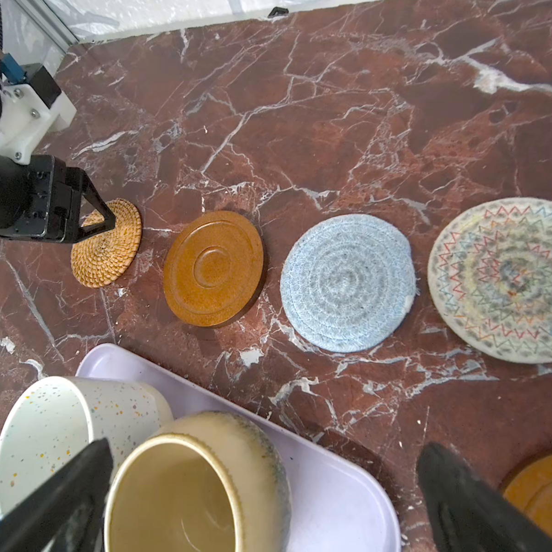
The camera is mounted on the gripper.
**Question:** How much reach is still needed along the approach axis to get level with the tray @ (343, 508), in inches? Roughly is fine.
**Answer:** 2 in

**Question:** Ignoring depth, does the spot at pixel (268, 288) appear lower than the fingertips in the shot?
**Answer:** no

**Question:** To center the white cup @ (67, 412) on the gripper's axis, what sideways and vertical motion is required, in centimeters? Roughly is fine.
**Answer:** left 15 cm, down 11 cm

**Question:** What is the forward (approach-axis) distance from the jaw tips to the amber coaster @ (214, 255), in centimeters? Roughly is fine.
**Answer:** 22 cm

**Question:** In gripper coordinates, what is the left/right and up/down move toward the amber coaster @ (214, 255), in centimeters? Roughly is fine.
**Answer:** left 4 cm, down 3 cm

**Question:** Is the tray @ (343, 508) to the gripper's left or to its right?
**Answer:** right

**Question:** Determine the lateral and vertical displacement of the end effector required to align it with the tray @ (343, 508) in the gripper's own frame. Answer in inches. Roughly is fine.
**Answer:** right 2 in, down 5 in

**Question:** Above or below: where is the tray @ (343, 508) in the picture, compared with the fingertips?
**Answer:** below

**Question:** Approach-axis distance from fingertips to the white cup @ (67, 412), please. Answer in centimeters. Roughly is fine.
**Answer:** 12 cm

